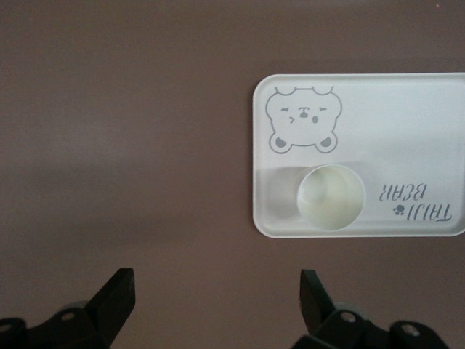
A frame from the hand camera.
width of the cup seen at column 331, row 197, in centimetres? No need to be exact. 9 centimetres.
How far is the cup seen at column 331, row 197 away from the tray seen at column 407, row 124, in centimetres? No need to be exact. 14 centimetres.
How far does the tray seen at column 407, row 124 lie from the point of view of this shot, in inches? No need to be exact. 15 inches.
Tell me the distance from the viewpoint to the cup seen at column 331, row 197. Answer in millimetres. 393 millimetres.
